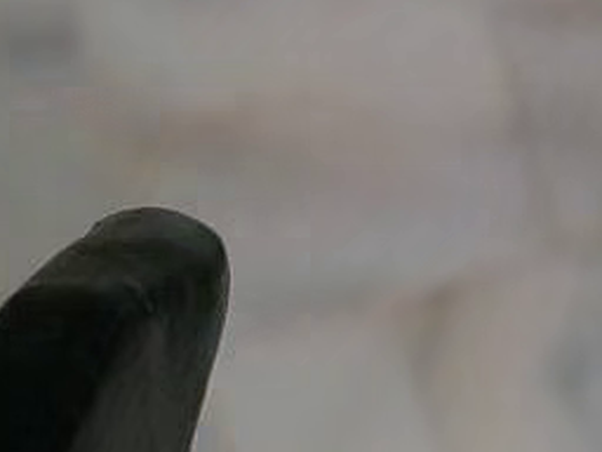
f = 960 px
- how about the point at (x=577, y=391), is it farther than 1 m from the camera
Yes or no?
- no
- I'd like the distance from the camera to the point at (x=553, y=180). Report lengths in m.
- 0.614 m
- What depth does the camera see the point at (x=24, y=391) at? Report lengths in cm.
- 6.9 cm
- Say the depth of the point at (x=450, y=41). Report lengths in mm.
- 622 mm
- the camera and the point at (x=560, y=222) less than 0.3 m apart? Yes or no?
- no
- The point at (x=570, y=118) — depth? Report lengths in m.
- 0.605 m
